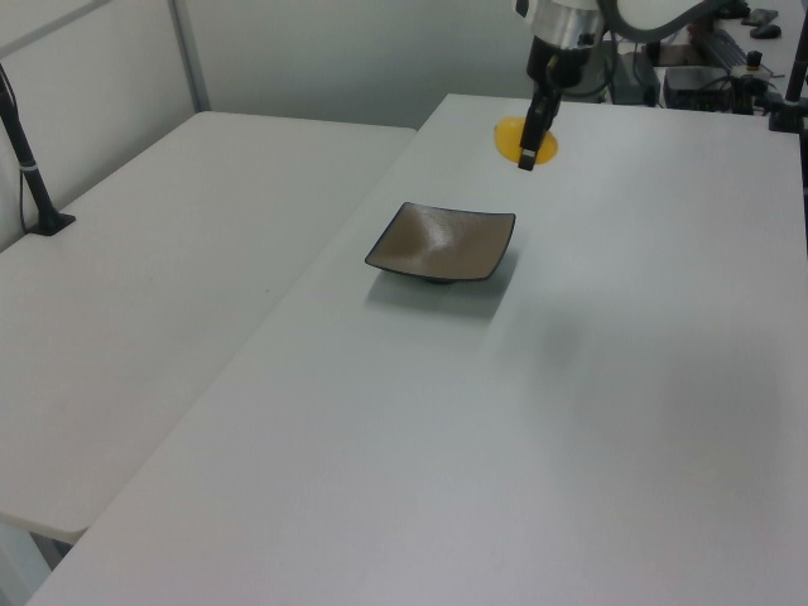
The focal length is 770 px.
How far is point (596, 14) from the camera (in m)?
0.927
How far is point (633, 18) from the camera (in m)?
0.819
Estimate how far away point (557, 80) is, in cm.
98.3
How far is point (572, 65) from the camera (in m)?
0.971
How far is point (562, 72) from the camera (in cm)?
97.6
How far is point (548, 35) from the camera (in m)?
0.949
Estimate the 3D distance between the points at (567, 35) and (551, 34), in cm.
2.0
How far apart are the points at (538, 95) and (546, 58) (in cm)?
4.8
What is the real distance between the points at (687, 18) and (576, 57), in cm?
17.3
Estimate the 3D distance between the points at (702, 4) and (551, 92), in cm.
23.1
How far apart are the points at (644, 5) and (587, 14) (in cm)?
12.5
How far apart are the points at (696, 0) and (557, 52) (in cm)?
22.3
